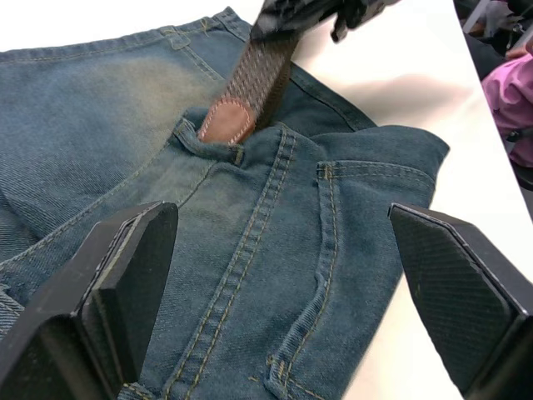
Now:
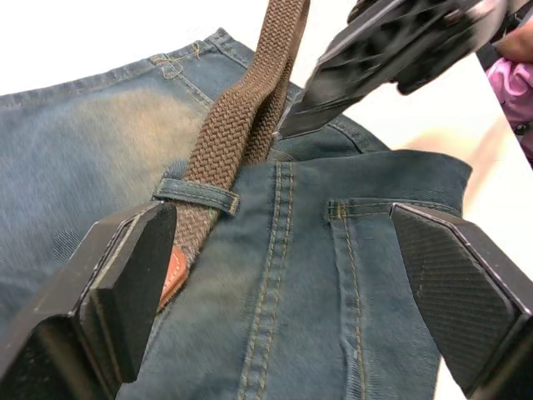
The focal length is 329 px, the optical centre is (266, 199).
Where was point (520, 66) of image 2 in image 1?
[515, 75]
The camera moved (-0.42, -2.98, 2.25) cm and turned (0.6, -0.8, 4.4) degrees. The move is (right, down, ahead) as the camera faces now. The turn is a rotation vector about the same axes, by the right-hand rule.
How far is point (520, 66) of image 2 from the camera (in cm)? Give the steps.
In image 1: (515, 75)
Lens distortion: too large to triangulate
Depth ≈ 82.8 cm
